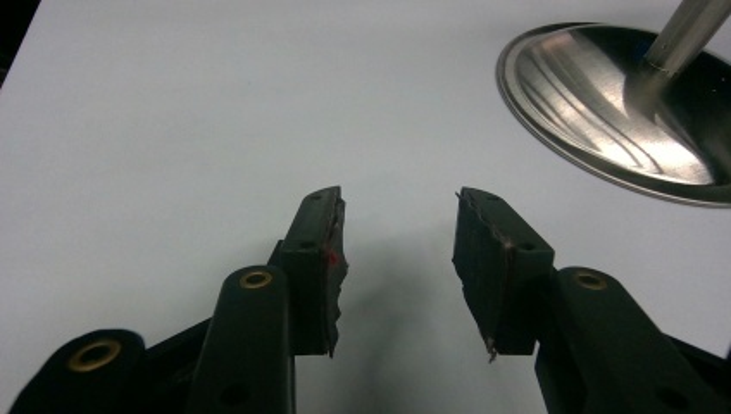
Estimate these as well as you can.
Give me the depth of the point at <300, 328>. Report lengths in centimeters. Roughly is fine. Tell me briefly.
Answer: The point at <300, 328> sits 7 centimeters from the camera.
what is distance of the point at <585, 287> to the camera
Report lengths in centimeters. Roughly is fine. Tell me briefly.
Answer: The depth of the point at <585, 287> is 6 centimeters.
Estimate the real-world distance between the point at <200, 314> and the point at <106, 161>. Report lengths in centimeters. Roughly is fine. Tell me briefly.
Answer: The point at <200, 314> and the point at <106, 161> sit about 9 centimeters from each other.
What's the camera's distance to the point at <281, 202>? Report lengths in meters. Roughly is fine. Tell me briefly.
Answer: Along the camera's viewing axis, the point at <281, 202> is 0.14 meters out.
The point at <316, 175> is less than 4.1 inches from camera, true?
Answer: no
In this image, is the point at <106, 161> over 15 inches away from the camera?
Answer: no
